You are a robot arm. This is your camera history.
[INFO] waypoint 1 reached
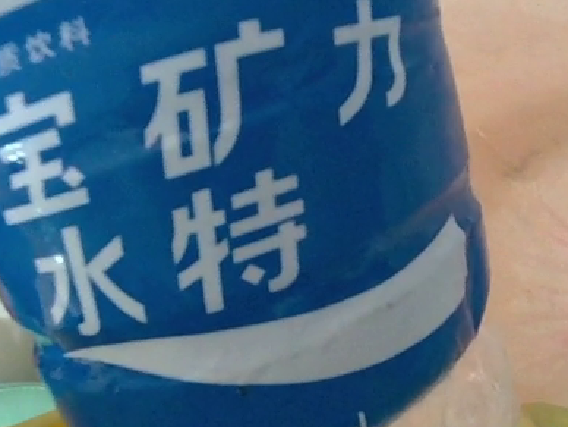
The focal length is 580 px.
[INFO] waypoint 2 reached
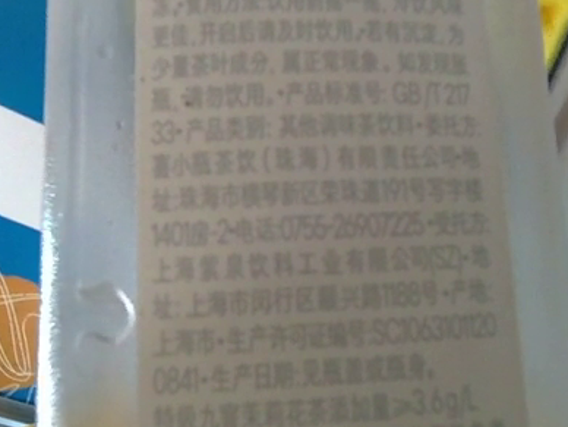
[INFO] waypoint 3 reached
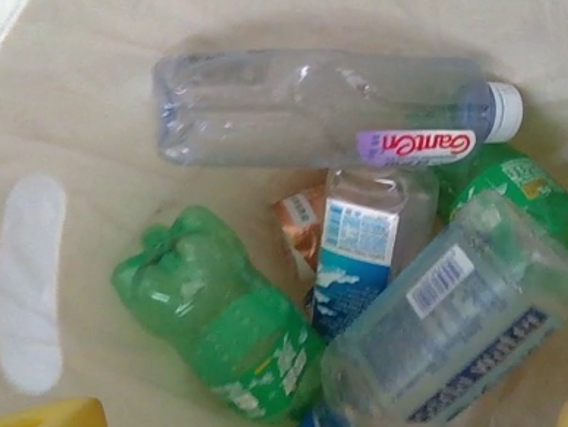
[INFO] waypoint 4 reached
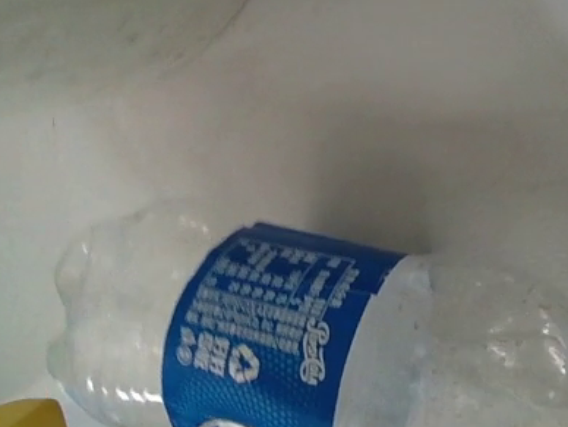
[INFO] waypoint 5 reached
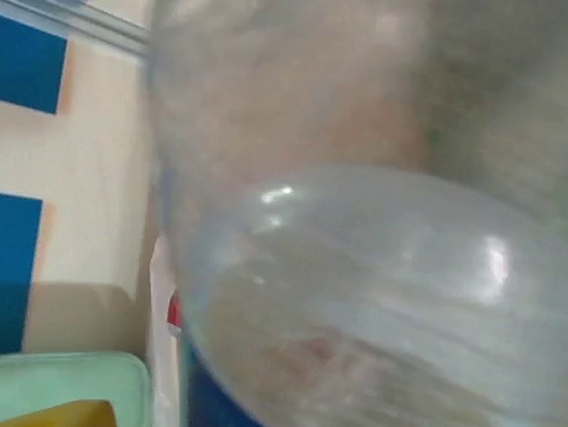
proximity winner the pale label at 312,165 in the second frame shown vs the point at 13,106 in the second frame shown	the pale label at 312,165 in the second frame shown
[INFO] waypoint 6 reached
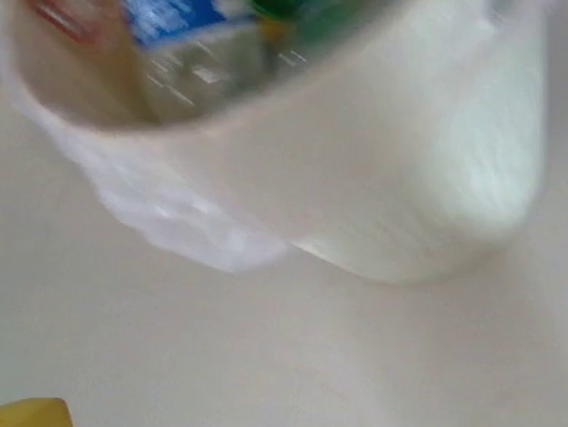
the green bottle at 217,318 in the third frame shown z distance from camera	0.272 metres
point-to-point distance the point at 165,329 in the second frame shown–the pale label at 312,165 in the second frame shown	0.021 metres
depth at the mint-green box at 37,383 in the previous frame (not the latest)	0.637 metres
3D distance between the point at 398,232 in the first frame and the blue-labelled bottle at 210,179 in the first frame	0.023 metres
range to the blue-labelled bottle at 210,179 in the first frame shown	0.056 metres
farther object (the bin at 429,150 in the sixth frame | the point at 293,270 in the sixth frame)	the point at 293,270 in the sixth frame
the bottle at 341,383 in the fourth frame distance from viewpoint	0.101 metres
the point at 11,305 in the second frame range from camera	0.747 metres
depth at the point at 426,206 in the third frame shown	0.300 metres
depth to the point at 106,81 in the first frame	0.054 metres
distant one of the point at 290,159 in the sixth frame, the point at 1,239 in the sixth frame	the point at 1,239 in the sixth frame
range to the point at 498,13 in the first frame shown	0.265 metres
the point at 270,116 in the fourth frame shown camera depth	0.157 metres
